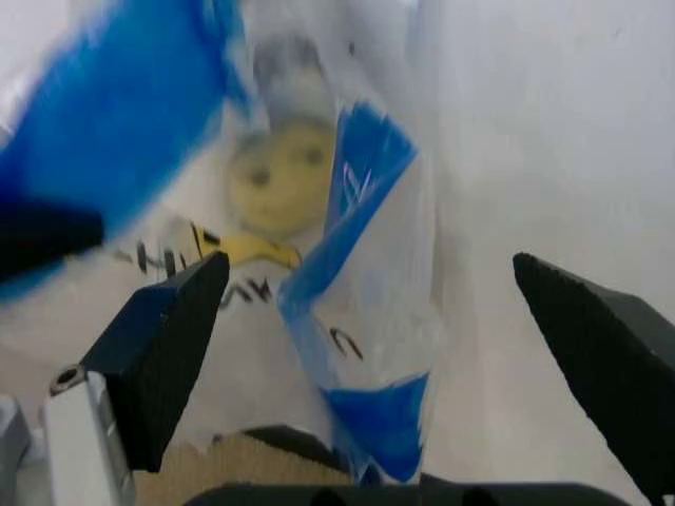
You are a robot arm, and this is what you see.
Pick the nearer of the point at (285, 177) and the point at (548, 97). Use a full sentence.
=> Between the point at (285, 177) and the point at (548, 97), the one more in the foreground is the point at (548, 97).
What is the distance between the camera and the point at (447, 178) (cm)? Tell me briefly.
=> The point at (447, 178) is at a depth of 29.9 cm.
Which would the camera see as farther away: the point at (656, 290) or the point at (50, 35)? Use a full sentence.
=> Between the point at (50, 35) and the point at (656, 290), the one that lies farther from the camera is the point at (50, 35).
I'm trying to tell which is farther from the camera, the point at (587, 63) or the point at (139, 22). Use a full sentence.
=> As for the point at (587, 63) and the point at (139, 22), the farther away is the point at (587, 63).
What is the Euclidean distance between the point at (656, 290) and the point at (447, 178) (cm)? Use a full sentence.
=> The actual distance between the point at (656, 290) and the point at (447, 178) is close to 18.1 cm.
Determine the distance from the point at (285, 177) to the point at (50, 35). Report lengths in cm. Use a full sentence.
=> The vector from the point at (285, 177) to the point at (50, 35) has a length of 33.0 cm.
